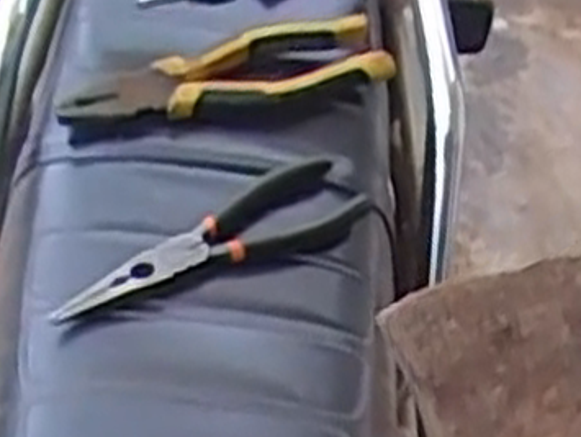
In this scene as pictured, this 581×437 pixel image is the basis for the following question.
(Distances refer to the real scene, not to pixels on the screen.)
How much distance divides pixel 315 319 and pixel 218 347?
0.190 feet

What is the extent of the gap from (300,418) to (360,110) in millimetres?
235

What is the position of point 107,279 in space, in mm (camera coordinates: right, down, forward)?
(-92, 31, 626)

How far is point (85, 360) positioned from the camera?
0.596m

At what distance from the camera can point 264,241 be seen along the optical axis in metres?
0.667

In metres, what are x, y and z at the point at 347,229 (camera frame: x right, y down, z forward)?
(0.032, 0.006, 0.692)

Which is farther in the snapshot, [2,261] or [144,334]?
[2,261]

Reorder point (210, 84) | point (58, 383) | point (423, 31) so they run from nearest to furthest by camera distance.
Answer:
1. point (58, 383)
2. point (210, 84)
3. point (423, 31)

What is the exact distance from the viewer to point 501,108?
8.053 ft

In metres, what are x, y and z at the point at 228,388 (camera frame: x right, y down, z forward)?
(-0.030, 0.083, 0.604)

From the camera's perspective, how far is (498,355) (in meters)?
0.387

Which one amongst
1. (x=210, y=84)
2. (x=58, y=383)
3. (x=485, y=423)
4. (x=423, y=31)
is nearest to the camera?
(x=485, y=423)

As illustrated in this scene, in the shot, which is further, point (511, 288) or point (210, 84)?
point (210, 84)

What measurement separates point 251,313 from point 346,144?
16.1 cm

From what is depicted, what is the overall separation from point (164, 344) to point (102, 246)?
0.067 meters

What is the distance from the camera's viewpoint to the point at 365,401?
2.025ft

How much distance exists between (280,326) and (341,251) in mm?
74

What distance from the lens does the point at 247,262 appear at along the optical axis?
65.3 centimetres

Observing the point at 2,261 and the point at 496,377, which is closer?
the point at 496,377

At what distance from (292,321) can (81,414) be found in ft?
0.414

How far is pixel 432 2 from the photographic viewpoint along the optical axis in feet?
3.139

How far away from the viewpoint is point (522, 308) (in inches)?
15.29

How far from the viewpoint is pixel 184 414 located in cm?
58.4
